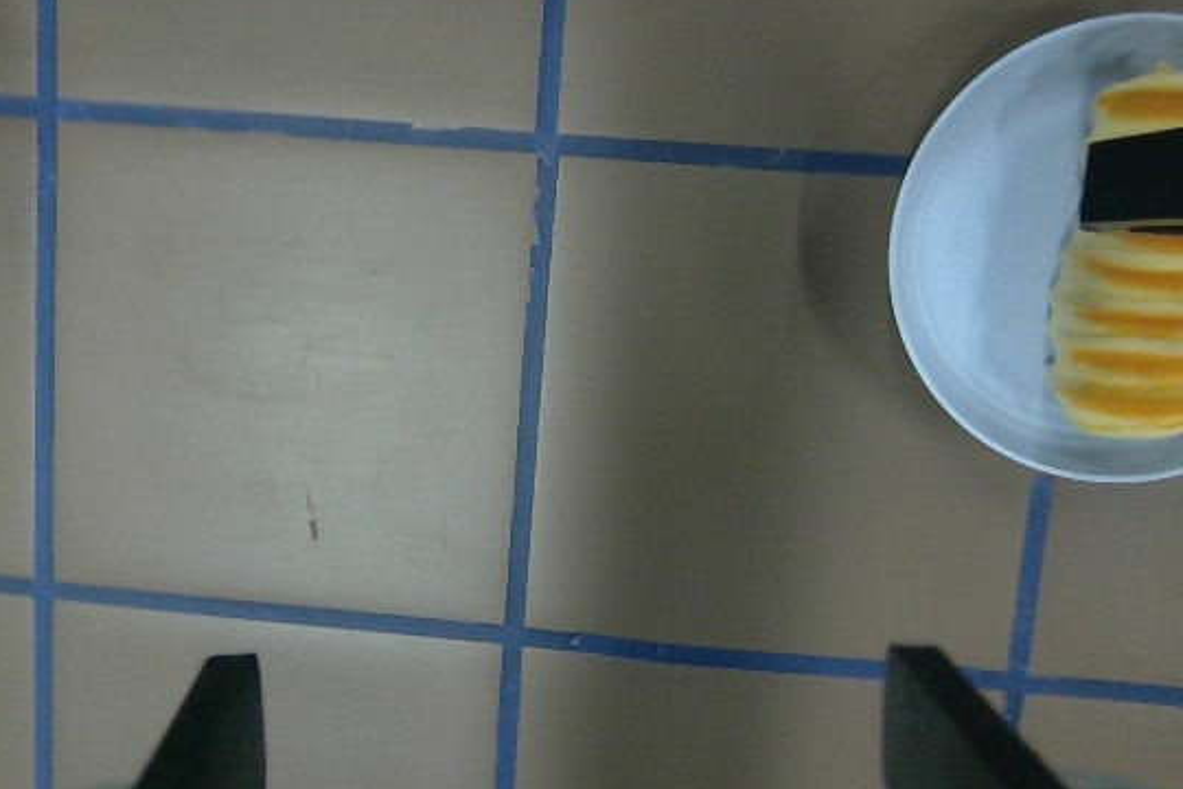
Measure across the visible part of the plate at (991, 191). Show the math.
True span ≈ 18.7 cm
Edge pixels: (1036, 40), (1036, 467)
Span in pixels = 467 - 40 = 427 px
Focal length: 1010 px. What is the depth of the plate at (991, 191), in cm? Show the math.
Distance = focal length × true span / span in pixels = 1010 × 18.7 / 427 = 44.2 cm
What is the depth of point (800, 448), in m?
0.483
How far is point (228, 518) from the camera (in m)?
0.512
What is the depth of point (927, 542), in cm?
48.3
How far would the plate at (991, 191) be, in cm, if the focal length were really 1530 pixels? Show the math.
Distance = focal length × true span / span in pixels = 1530 × 18.7 / 427 = 67.0 cm
